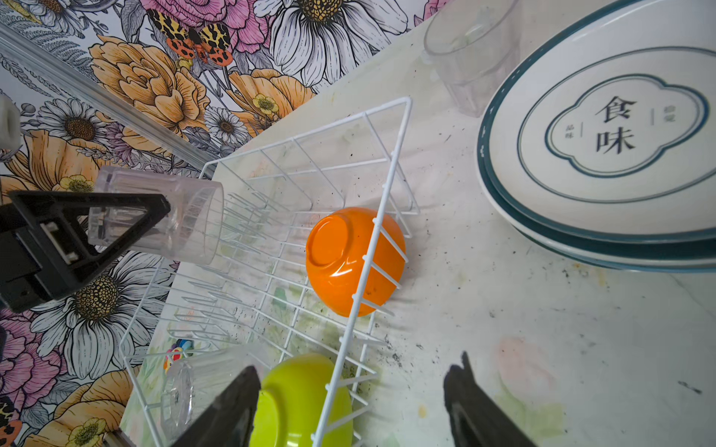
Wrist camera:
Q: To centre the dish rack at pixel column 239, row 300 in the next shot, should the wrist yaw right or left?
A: Left.
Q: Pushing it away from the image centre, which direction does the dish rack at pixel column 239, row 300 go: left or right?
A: Left.
